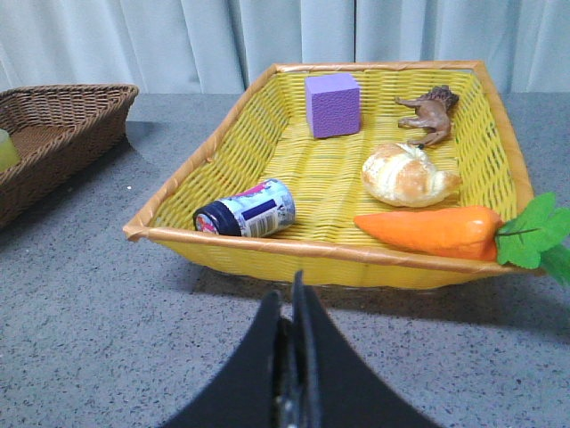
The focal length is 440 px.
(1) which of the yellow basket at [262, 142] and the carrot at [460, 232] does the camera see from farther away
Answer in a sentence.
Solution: Of the pair the yellow basket at [262, 142] and the carrot at [460, 232], the one farther out is the yellow basket.
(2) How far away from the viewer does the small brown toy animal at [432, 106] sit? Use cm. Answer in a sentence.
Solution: The range from the camera to the small brown toy animal at [432, 106] is 53.1 cm.
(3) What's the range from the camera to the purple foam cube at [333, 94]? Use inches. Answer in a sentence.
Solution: The range from the camera to the purple foam cube at [333, 94] is 20.8 in.
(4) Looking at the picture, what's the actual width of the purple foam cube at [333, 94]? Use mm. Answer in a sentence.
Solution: The estimated width of the purple foam cube at [333, 94] is 65 mm.
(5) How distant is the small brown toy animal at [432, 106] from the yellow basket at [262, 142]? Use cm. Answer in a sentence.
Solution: The direct distance between the yellow basket at [262, 142] and the small brown toy animal at [432, 106] works out to 21.0 cm.
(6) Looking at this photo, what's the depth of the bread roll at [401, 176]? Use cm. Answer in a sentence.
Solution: From the lens, the bread roll at [401, 176] is about 40.4 cm away.
